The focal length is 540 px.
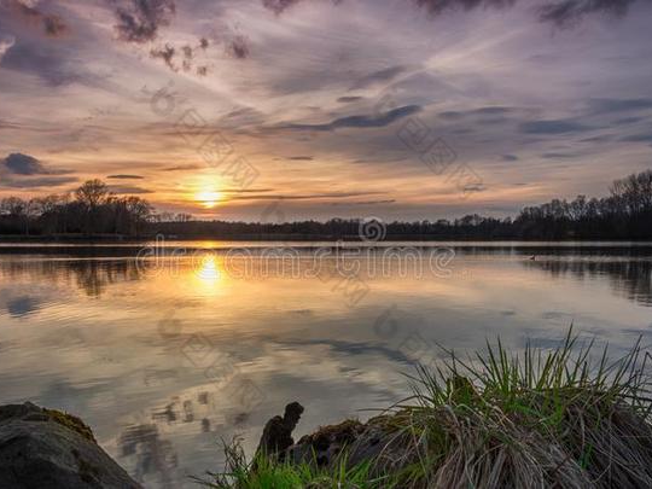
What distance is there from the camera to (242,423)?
7.09 m

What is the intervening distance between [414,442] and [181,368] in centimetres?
793

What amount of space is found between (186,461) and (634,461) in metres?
4.57

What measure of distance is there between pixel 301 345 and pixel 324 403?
13.5 ft

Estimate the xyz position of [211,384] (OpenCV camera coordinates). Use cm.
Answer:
(-191, 234, 894)

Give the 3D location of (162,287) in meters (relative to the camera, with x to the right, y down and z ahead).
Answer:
(-7.47, 1.99, 24.40)

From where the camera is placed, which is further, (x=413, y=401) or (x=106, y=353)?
(x=106, y=353)

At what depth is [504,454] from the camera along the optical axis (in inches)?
96.7

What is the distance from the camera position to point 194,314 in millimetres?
16863

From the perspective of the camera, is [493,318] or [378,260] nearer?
[493,318]

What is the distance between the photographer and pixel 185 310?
17568 millimetres

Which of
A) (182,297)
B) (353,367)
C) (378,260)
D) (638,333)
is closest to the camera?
(353,367)

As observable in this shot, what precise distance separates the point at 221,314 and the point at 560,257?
128ft

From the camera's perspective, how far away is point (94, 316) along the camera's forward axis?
15804 mm

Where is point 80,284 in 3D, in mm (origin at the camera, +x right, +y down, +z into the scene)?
(-11464, 1865, 24839)

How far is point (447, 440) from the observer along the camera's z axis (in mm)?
2695

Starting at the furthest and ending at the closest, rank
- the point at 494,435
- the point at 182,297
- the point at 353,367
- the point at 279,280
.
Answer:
the point at 279,280 → the point at 182,297 → the point at 353,367 → the point at 494,435

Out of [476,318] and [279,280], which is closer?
[476,318]

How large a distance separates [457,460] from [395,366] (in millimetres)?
7702

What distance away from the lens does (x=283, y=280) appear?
2700 centimetres

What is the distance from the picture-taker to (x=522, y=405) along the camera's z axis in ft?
9.41

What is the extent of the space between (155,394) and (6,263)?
116 feet

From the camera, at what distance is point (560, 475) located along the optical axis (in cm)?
244
